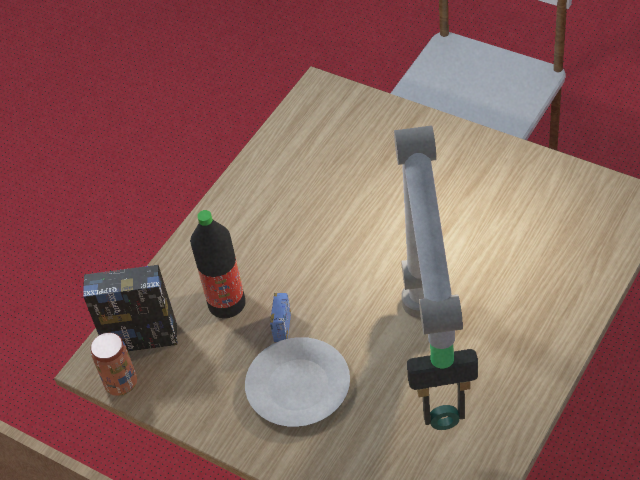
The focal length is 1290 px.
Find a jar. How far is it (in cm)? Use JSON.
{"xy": [113, 364], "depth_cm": 272.7}
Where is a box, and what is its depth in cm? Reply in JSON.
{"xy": [280, 317], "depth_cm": 282.2}
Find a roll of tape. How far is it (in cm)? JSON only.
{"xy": [445, 421], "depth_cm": 259.1}
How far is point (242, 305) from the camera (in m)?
2.932
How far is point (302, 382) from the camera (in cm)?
279.4
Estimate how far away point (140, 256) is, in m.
4.149
